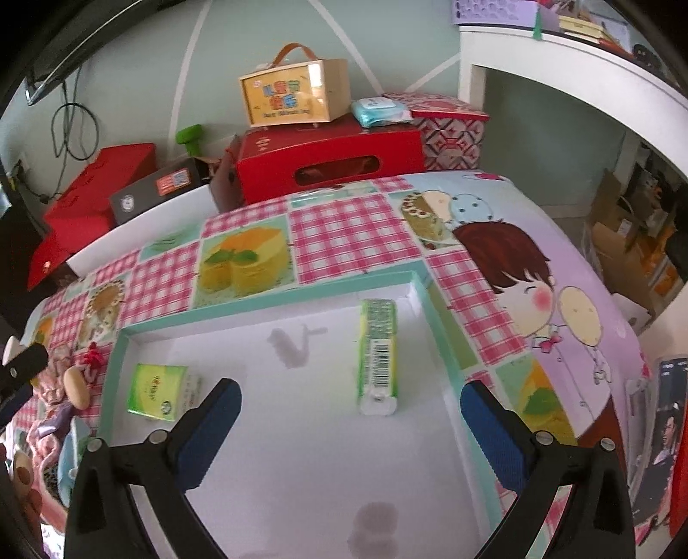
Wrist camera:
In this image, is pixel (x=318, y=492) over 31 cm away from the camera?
Nope
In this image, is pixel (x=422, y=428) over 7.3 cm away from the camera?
Yep
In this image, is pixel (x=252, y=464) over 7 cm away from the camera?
Yep
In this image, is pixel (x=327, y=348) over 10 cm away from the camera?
Yep
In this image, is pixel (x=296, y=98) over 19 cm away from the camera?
Yep
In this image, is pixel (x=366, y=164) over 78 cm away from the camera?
Nope
